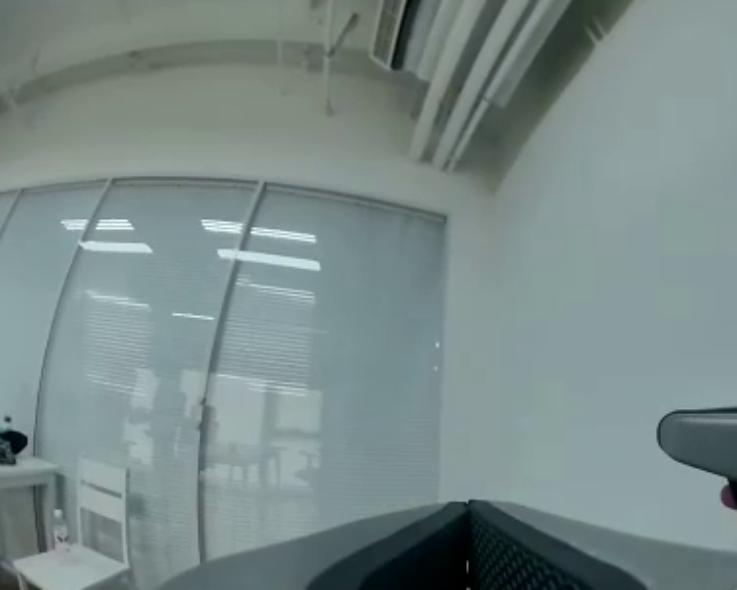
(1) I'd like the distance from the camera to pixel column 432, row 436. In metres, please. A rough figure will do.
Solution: 1.26 m
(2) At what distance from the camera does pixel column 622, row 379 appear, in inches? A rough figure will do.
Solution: 21 in
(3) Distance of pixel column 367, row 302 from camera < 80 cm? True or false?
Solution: false
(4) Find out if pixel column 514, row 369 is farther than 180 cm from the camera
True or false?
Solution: false
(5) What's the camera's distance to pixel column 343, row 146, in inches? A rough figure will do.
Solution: 72 in
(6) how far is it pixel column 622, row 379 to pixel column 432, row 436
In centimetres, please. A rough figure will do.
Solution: 92 cm
